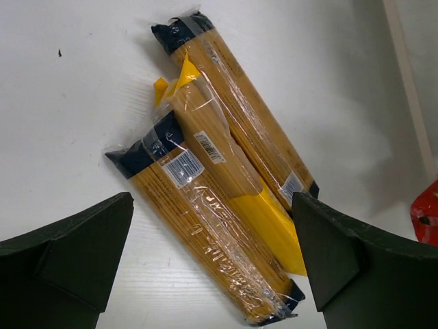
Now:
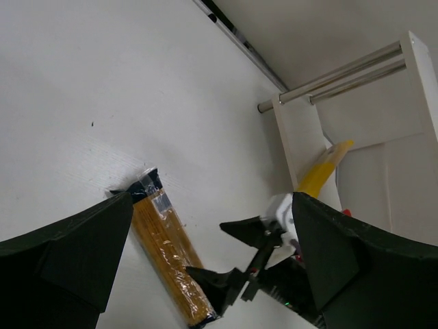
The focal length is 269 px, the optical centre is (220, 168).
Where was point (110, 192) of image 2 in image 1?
[107, 156]
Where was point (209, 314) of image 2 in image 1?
[274, 310]
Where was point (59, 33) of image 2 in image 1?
out of view
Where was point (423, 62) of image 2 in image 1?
out of view
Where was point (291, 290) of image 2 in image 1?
moved
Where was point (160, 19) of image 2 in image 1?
out of view
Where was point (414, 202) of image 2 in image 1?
out of view
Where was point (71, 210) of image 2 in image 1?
[52, 190]
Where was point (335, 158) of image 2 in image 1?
out of view
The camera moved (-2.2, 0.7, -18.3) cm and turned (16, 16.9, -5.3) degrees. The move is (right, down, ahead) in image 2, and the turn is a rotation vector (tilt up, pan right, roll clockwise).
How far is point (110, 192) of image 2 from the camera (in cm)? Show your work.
Same point in image 1: (107, 156)
Lens distortion: small
Without the rotation = (107, 156) rotated by (-16, -16.9, 5.3) degrees = (-10, 221)
Disparity in x = -10 - 110 = -120 px
Pixels from centre = -10 - 220 = -230 px
Depth = (focal length * move right - pixels from centre * move ahead) / disparity = (269 * (-2.2) - (-230) * (-18.3)) / (-120) = (-591.8 - 4209) / (-120) = -4800.8 / (-120) = 40.0 cm
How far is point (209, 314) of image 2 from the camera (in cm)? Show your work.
Same point in image 1: (274, 310)
Lens distortion: small
Without the rotation = (274, 310) rotated by (-16, -16.9, 5.3) degrees = (176, 426)
Disparity in y = 426 - 314 = 112 px
Pixels from centre = 426 - 168 = 258 px
Depth = (focal length * move down - pixels from centre * move ahead) / disparity = (269 * 0.7 - 258 * (-18.3)) / 112 = (188.3 - (-4721.4)) / 112 = 4909.7 / 112 = 43.8 cm
